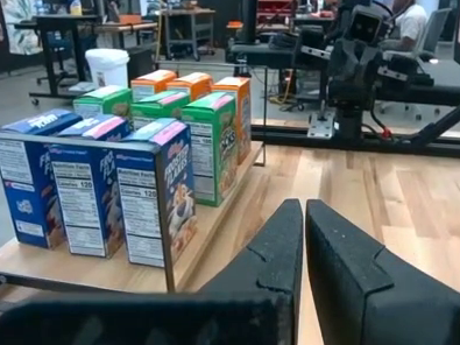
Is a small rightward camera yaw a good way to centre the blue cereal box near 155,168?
no
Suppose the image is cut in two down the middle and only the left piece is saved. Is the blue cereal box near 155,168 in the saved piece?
yes
